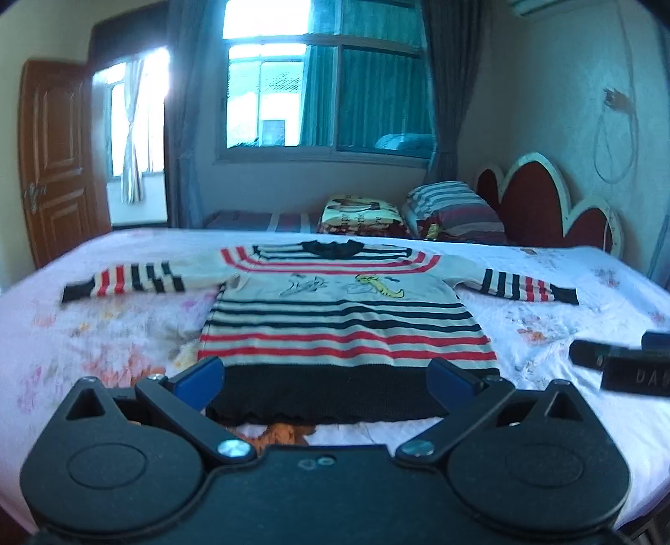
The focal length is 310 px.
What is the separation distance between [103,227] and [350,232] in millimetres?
2024

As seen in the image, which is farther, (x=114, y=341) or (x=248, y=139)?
(x=248, y=139)

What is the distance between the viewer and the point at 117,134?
117.40 inches

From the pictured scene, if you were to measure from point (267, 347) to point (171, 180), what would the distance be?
1954 millimetres

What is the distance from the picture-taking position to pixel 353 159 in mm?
2057

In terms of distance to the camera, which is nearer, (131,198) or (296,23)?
(296,23)

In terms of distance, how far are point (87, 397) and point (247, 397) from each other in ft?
0.86

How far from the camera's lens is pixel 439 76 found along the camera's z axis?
1.73 metres

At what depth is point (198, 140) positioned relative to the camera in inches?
74.20

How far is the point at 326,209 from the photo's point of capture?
1793 millimetres

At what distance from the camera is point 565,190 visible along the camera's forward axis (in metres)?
1.21

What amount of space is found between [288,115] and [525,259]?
195.3 cm

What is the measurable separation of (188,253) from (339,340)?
18.08 inches

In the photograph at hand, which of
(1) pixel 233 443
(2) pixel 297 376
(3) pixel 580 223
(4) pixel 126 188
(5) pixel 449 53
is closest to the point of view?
(1) pixel 233 443

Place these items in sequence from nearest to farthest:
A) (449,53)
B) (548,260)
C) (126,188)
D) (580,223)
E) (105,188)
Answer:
1. (548,260)
2. (580,223)
3. (449,53)
4. (105,188)
5. (126,188)

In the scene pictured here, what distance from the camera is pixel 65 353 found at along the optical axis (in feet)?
1.09

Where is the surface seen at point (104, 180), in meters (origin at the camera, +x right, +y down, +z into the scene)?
(-1.879, -0.893, 2.035)

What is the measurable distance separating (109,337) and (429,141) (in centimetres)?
250.0

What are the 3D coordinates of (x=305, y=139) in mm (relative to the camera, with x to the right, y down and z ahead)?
(-161, -1090, 2147)

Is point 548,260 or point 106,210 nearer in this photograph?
point 548,260

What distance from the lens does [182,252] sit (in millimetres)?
694

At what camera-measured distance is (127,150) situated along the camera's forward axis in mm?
2962

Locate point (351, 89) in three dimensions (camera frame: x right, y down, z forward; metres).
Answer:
(0.181, -1.429, 1.949)
